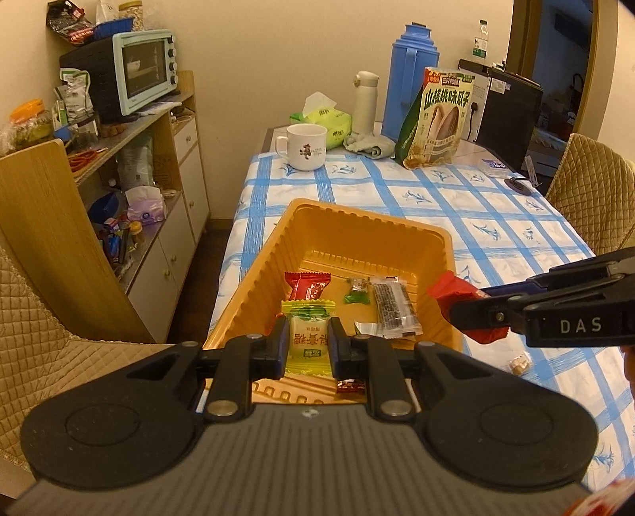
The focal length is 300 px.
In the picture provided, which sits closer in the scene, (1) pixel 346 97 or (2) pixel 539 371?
(2) pixel 539 371

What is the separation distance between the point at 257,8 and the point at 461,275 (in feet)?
4.03

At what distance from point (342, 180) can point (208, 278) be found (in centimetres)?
93.5

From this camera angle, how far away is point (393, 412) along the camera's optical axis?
5.6 centimetres

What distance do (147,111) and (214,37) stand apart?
0.47m

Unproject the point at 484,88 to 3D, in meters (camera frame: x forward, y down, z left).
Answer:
(0.874, -0.632, -0.681)

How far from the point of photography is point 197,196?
1.33 meters

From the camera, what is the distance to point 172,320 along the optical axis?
40.68 inches

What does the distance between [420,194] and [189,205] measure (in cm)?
101.9

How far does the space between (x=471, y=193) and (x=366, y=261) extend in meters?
0.37

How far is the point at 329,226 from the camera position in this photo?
1.272 feet

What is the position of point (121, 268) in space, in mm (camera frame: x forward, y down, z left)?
(719, 49, 535)

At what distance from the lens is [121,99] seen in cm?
71.2

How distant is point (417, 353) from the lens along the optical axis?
87 millimetres

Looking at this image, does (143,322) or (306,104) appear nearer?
(306,104)

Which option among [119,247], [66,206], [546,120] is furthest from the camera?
[546,120]

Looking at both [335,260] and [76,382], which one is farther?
[76,382]

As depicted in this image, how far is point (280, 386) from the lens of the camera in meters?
0.26

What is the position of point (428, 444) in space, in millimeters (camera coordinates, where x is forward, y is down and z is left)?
(47, 39, -24)

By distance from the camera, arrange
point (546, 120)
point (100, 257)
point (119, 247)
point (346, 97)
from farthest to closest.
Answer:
point (546, 120) > point (346, 97) > point (119, 247) > point (100, 257)

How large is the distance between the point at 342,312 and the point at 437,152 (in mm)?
513

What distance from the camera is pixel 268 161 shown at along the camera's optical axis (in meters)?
0.63

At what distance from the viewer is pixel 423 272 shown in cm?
36.7
